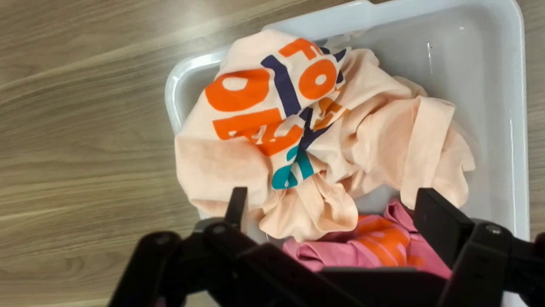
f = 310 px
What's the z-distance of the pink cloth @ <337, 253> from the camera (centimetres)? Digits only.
33.8

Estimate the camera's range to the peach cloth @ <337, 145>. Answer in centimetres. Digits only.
26.7

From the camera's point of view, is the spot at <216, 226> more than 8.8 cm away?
Yes.

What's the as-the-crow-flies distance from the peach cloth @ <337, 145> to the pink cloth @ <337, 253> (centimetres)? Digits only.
13.6

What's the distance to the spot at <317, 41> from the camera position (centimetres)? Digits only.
24.1

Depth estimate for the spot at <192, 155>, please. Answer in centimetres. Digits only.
26.7

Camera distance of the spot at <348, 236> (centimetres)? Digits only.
35.8

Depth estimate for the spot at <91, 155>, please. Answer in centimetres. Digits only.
41.4

